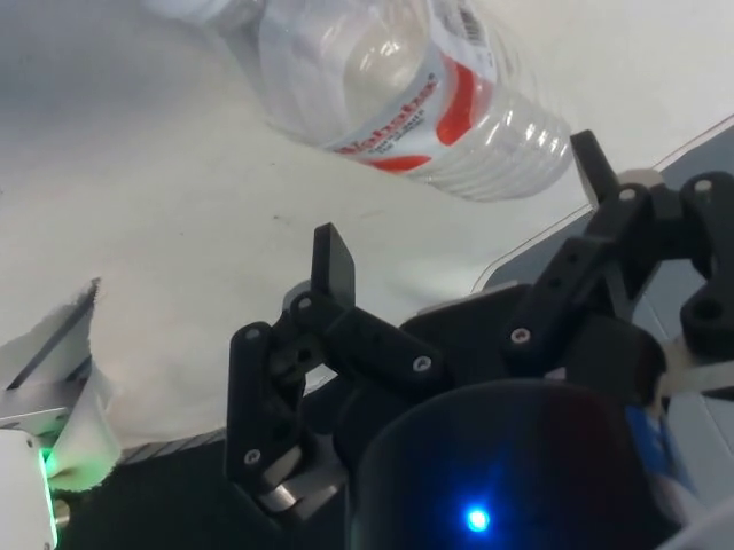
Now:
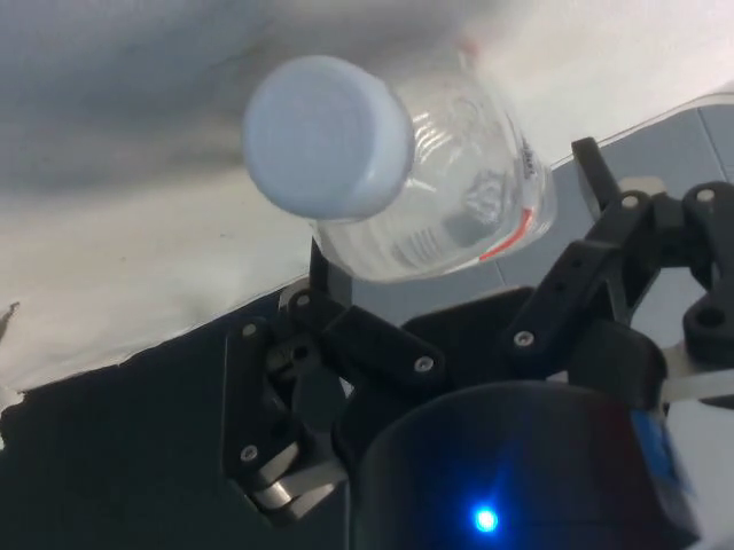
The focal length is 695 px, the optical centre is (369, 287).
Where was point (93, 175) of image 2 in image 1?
[85, 90]
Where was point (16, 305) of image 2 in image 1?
[97, 281]
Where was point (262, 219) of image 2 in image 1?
[308, 196]
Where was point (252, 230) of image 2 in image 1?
[307, 215]
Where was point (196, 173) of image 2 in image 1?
[191, 104]
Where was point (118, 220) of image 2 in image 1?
[145, 167]
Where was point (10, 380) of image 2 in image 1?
[154, 419]
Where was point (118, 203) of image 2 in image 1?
[131, 138]
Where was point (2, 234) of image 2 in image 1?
[35, 164]
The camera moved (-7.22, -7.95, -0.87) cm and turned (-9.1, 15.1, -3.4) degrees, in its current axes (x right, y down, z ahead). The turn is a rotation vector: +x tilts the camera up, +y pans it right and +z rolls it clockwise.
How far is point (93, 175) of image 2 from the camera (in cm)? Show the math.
Same point in image 1: (85, 90)
Lens distortion: small
Corrected for the turn = (85, 90) rotated by (9.1, -15.1, 3.4) degrees = (-173, -110)
Disparity in y = -110 - 175 = -285 px
Pixels from centre = -110 - 287 = -397 px
Depth = (focal length * move down - pixels from centre * move ahead) / disparity = (695 * (-7.95) - (-397) * (-0.87)) / (-285) = (-5525.25 - 345.39) / (-285) = -5870.64 / (-285) = 20.6 cm
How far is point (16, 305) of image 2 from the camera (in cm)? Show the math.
Same point in image 1: (97, 281)
Lens distortion: small
Corrected for the turn = (97, 281) rotated by (9.1, -15.1, 3.4) degrees = (-148, 134)
Disparity in y = 134 - 305 = -171 px
Pixels from centre = 134 - 287 = -153 px
Depth = (focal length * move down - pixels from centre * move ahead) / disparity = (695 * (-7.95) - (-153) * (-0.87)) / (-171) = (-5525.25 - 133.11) / (-171) = -5658.36 / (-171) = 33.1 cm
